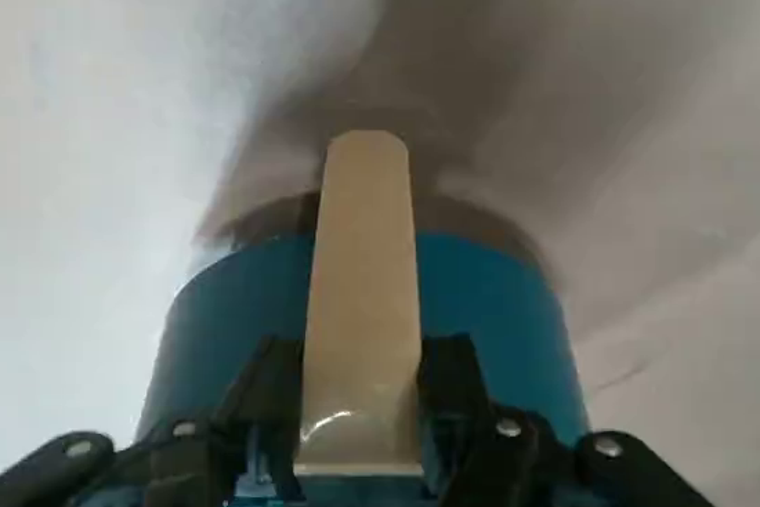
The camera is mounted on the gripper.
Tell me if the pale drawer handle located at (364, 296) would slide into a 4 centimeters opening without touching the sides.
Yes.

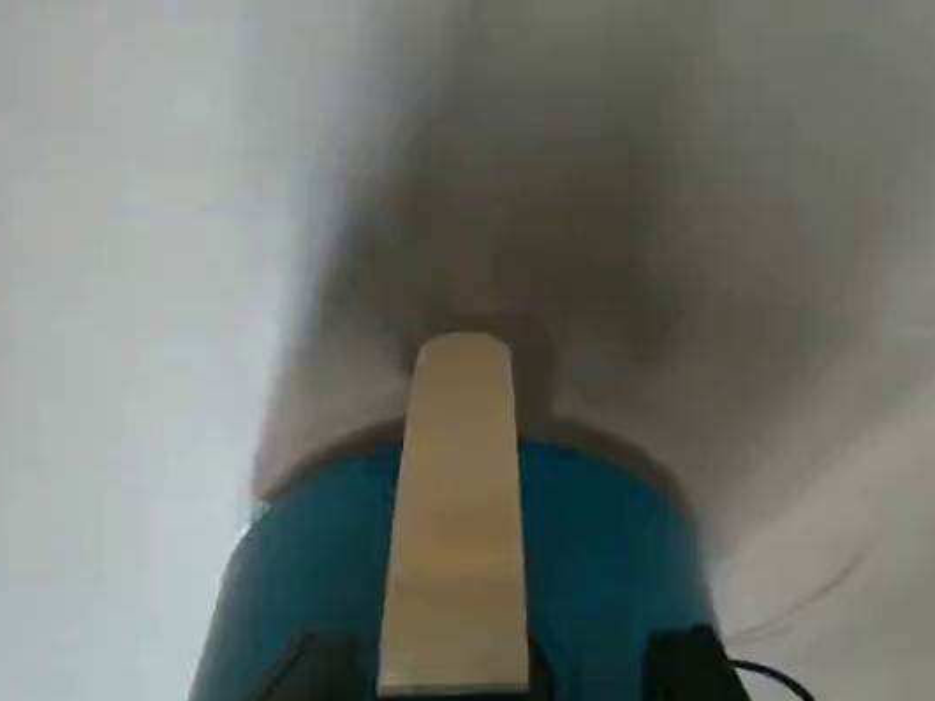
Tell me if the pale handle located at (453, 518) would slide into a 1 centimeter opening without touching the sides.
No.

